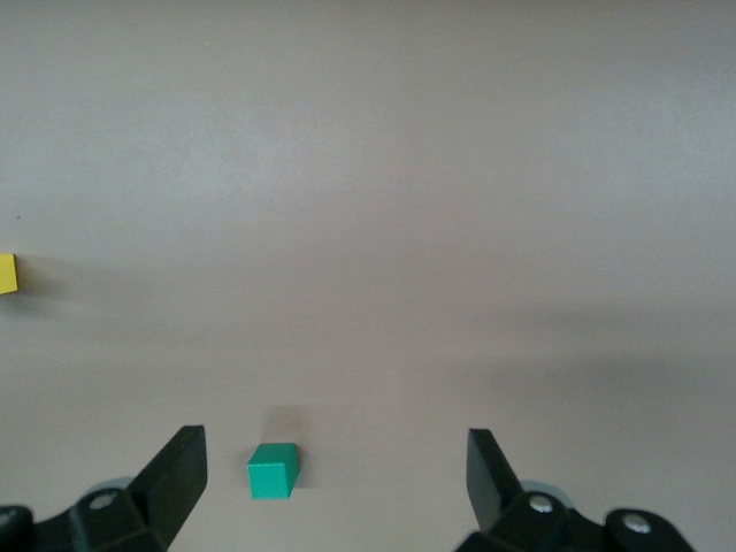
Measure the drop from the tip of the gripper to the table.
About 38.9 centimetres
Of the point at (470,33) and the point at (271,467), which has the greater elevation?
The point at (271,467)
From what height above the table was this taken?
About 54.1 centimetres
